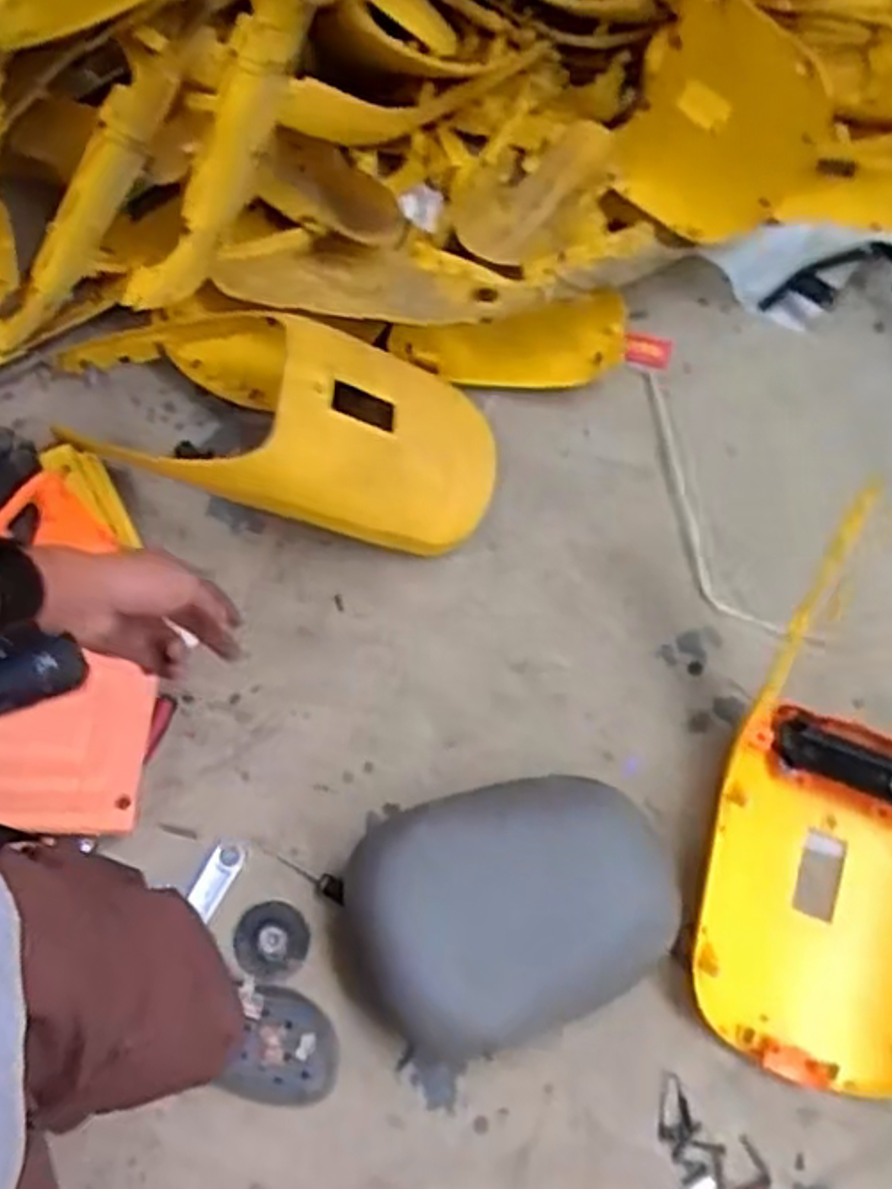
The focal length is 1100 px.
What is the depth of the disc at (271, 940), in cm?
126.4
